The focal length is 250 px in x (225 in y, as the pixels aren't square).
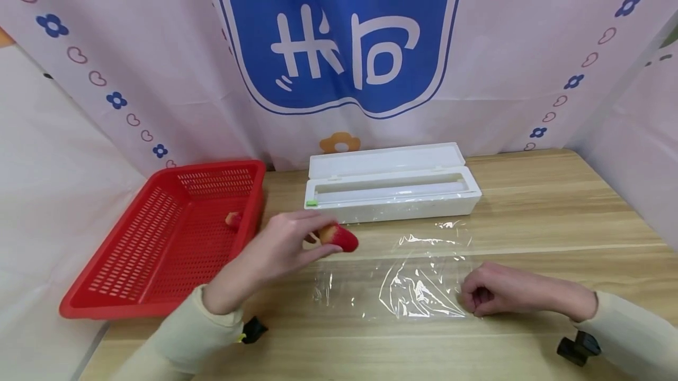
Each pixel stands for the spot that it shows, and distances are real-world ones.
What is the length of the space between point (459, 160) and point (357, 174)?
0.720 ft

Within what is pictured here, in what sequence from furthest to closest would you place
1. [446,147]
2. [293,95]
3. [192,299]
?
[446,147], [293,95], [192,299]

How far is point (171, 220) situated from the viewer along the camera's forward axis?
583mm

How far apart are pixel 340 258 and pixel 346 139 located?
1.012 feet

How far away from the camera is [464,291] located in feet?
1.320

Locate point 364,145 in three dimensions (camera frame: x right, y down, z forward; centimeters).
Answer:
(4.3, -12.4, 62.8)

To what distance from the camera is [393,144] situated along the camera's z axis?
0.628 m

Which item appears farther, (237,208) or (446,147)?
(237,208)

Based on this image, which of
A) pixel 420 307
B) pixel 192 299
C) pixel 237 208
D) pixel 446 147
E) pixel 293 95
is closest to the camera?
pixel 192 299

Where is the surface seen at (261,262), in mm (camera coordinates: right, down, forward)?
(-95, 88, 282)

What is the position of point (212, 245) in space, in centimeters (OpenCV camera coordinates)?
(-29.0, 13.2, 55.0)

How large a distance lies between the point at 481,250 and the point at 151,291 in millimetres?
632

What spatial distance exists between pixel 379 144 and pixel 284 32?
32.1cm

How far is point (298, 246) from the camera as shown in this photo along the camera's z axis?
0.304 meters

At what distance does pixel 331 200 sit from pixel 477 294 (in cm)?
32.2

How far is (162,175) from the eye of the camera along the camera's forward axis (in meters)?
0.578

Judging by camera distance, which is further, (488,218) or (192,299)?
(488,218)

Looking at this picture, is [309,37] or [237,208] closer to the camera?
[309,37]

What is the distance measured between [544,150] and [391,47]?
502mm

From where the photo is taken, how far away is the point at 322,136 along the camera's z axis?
598 mm

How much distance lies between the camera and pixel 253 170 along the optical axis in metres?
0.585

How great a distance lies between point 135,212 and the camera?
1.698 feet

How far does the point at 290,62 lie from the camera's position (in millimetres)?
451
